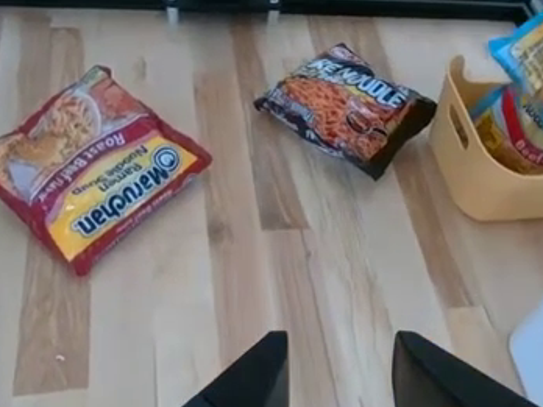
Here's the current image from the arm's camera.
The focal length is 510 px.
(1) Is the tool tip left of the red-orange Maruchan packet near (92, 162)?
[A] No [B] Yes
Solution: [A]
(2) Robot, how far forward along the gripper's axis is the red-orange Maruchan packet near (92, 162) from your fingertips?
[A] 131 mm [B] 285 mm [C] 193 mm
Solution: [B]
